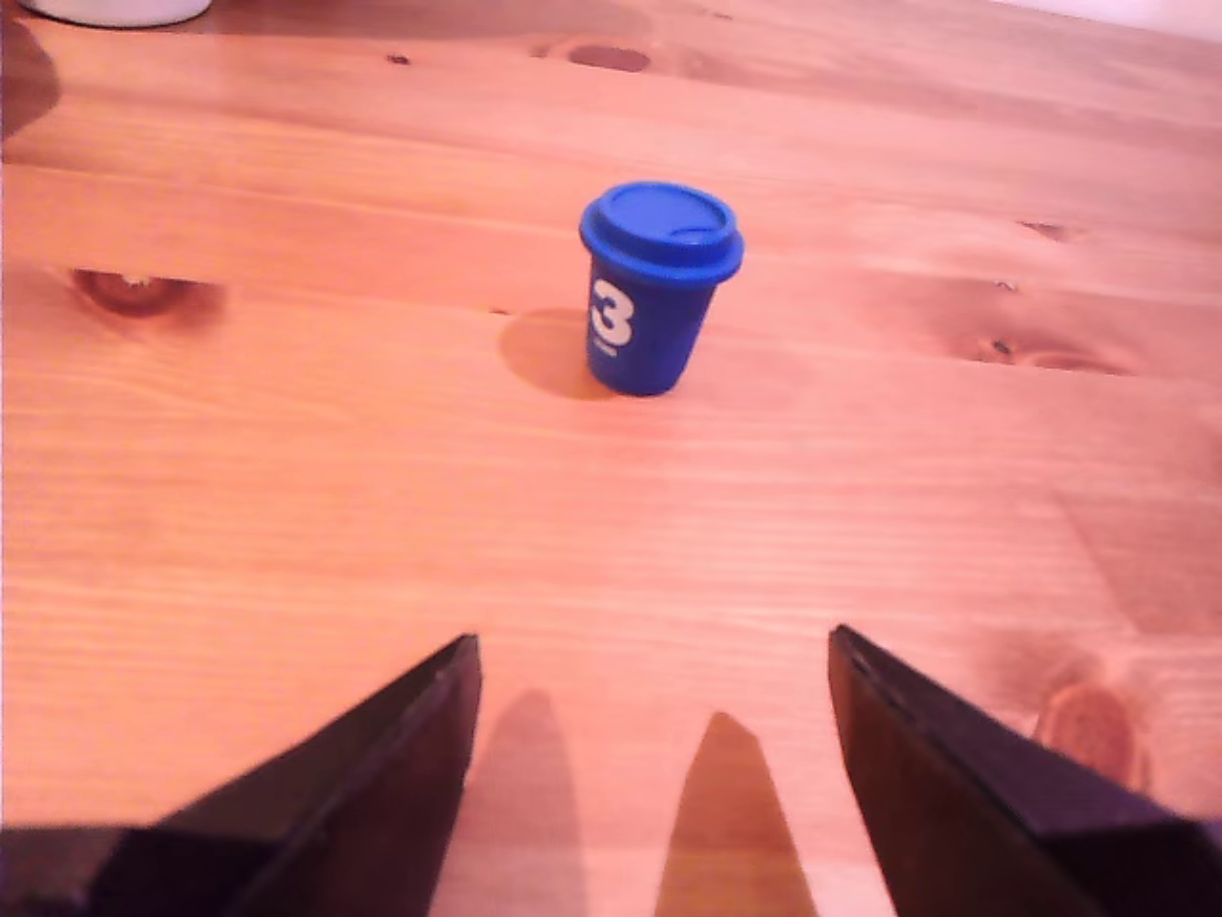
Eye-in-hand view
Prompt: What does the blue capsule measure across?
Response: around 29 millimetres

Prompt: Along its longest axis, how long is the blue capsule?
Response: around 47 millimetres

Prompt: what's the real distance the table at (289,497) to the blue capsule at (653,287)
Response: around 84 millimetres

